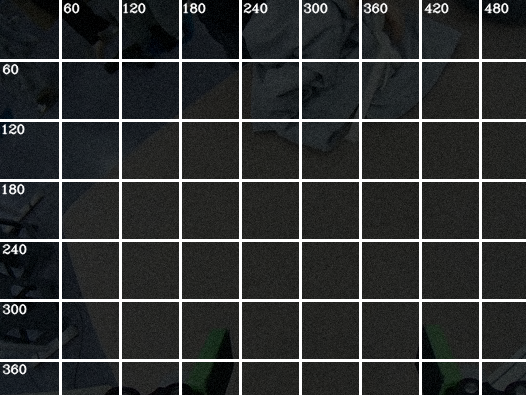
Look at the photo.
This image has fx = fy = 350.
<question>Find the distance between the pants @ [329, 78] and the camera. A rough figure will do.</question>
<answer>I'd estimate 0.44 m.</answer>
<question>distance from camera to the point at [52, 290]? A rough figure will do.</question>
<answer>Estimated at 1.66 m.</answer>
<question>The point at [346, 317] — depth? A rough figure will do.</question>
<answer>Somewhere near 0.39 m.</answer>
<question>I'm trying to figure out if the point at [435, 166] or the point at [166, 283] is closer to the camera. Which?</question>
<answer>The point at [435, 166] is in front.</answer>
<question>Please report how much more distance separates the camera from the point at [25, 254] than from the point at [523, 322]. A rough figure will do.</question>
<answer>1.30 m behind.</answer>
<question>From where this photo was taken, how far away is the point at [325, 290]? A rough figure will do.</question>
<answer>The depth is 0.41 m.</answer>
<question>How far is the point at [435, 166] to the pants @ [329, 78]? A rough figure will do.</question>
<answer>About 0.18 m.</answer>
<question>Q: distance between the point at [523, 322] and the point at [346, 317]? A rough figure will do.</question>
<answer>0.23 m or so.</answer>
